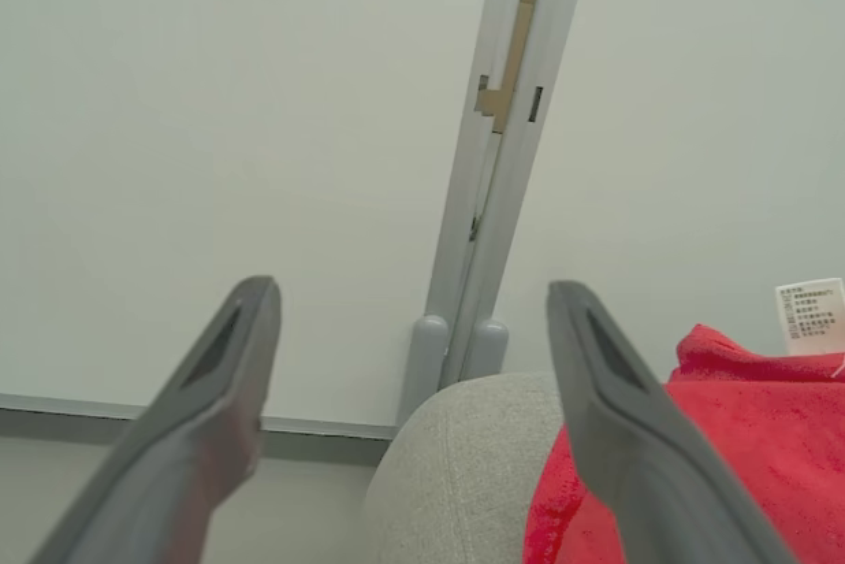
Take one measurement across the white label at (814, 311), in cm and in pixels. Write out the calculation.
True size ≈ 2.9 cm
Edges: (809, 281), (822, 353)
Size in pixels = √((822 − 809)² + (353 − 281)²) = 73 px
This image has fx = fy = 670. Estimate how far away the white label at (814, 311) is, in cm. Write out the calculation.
Distance = focal length × true size / size in pixels = 670 × 2.9 / 73 = 26.6 cm
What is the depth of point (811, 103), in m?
0.665
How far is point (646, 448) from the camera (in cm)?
7.7
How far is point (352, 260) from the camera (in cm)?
71.0
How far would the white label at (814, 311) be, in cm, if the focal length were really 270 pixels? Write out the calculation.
Distance = focal length × true size / size in pixels = 270 × 2.9 / 73 = 10.7 cm
